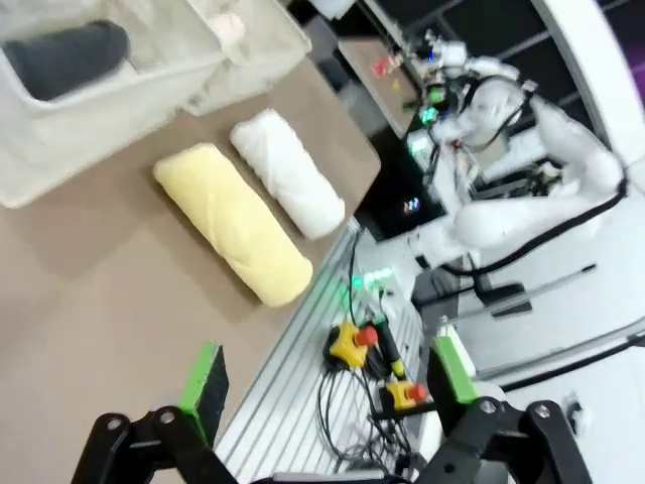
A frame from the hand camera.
What is the depth value of the aluminium rail at pixel (292, 377)?
=> 65.3 centimetres.
I want the depth gap: how far behind the surface at (82, 368) is the surface at (379, 466)?
=> 46.5 centimetres.
Tell me which of the surface at (400, 87) and the surface at (386, 258) is more distant from the lens.
=> The surface at (400, 87).
What is the depth value of the surface at (95, 42)?
=> 30.5 centimetres.
